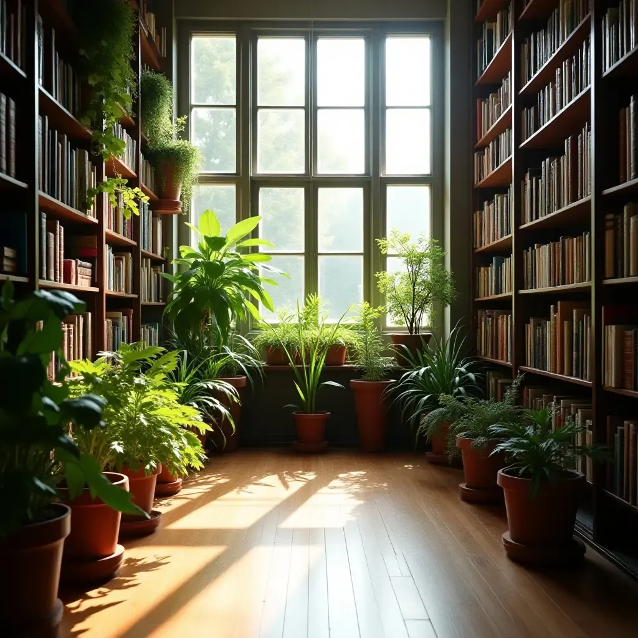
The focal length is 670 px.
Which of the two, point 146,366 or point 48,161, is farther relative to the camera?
point 146,366

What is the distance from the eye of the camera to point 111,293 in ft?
13.8

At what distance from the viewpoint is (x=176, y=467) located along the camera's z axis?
3176 mm

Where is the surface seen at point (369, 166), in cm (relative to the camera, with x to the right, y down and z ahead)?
(44, -135, 596)

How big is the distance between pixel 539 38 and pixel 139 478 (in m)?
3.39

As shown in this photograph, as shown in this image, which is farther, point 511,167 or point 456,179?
point 456,179

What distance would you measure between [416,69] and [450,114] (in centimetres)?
63

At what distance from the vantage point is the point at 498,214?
16.1 feet

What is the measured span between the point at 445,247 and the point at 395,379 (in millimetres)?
1267

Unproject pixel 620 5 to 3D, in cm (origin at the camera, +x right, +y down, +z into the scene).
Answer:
(129, -134, 289)

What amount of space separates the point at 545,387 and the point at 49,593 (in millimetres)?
3140

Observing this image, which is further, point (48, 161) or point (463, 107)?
point (463, 107)

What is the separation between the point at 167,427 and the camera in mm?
3107

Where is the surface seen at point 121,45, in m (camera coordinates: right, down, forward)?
(-1.09, -1.51, 3.73)

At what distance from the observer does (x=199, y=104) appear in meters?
5.95

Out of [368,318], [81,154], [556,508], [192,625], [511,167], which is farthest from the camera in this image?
[368,318]

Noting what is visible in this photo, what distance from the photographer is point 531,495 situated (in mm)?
2760

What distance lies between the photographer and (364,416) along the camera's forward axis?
534cm

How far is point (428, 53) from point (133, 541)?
479cm

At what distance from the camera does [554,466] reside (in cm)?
283

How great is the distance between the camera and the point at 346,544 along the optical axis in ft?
10.2

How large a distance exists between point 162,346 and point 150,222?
1.02 meters

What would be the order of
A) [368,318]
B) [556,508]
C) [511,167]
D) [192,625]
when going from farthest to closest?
[368,318]
[511,167]
[556,508]
[192,625]
